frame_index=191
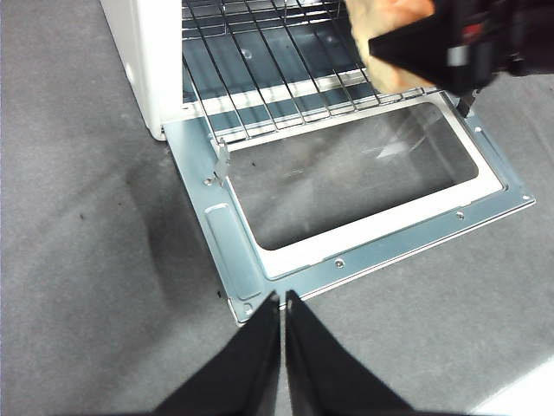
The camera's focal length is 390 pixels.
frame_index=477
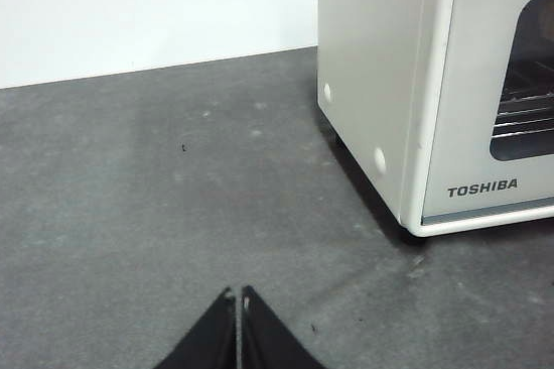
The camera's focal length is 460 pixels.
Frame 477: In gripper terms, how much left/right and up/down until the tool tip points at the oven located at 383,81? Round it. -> Aligning the claw with the oven located at 383,81 in the gripper frame takes 3 in right and 1 in up.
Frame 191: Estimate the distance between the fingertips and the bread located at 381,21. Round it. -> The bread located at 381,21 is located 8 in from the end effector's fingertips.
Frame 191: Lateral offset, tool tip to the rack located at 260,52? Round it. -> Taken left-right from the claw, the rack located at 260,52 is located 1 in left.
